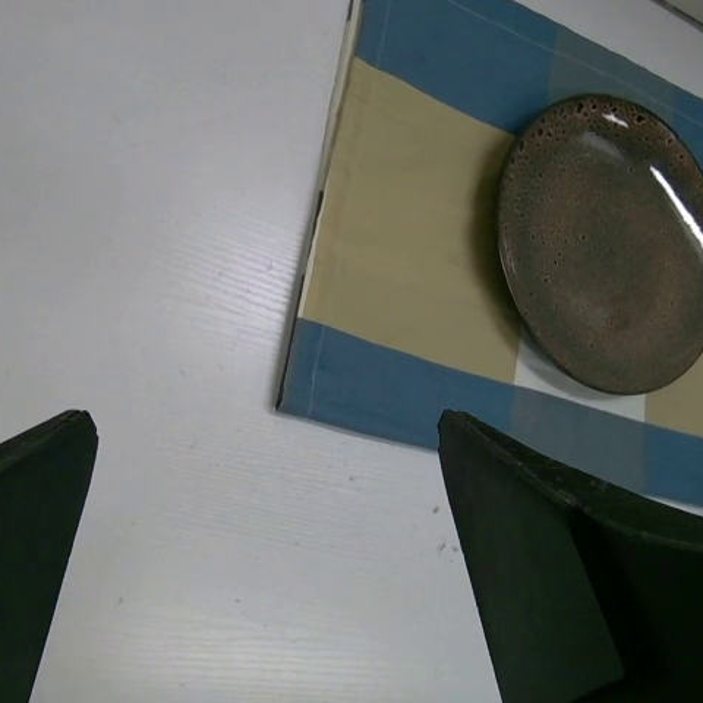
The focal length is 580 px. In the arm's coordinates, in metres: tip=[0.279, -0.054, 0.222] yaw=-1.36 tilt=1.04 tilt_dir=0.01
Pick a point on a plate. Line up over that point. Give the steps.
Plate: at (614, 257)
Spot straight below the gripper: (167, 424)
Offset right in the picture ≈ 0.356 m
Offset up in the picture ≈ 0.135 m
Picture right, in the arm's axes = (cos(yaw), sin(yaw)) = (cos(-1.36), sin(-1.36)) = (0.209, -0.978)
Picture up, in the arm's axes = (-sin(yaw), cos(yaw)) = (0.978, 0.209)
Move = offset right · picture right + offset up · picture up = 0.356 · (0.209, -0.978) + 0.135 · (0.978, 0.209) = (0.206, -0.320) m
Goal = tip + move = (0.279, -0.054) + (0.206, -0.320) = (0.485, -0.374) m
Length of the move = √(0.206² + (-0.320)²) = 0.381 m
Lined up before the move (within 0.02 m)? 0.381 ≥ 0.02, so no
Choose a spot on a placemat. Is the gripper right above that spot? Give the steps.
Placemat: at (409, 333)
Spot straight below the gripper: (167, 424)
Offset right in the picture ≈ 0.165 m
Offset up in the picture ≈ 0.064 m
Picture right, in the arm's axes = (cos(yaw), sin(yaw)) = (cos(-1.36), sin(-1.36)) = (0.209, -0.978)
Picture up, in the arm's axes = (-sin(yaw), cos(yaw)) = (0.978, 0.209)
Move = offset right · picture right + offset up · picture up = 0.165 · (0.209, -0.978) + 0.064 · (0.978, 0.209) = (0.097, -0.148) m
Goal = tip + move = (0.279, -0.054) + (0.097, -0.148) = (0.376, -0.202) m
Length of the move = √(0.097² + (-0.148)²) = 0.177 m
Lined up (within 0.02 m)? 0.177 ≥ 0.02, so no
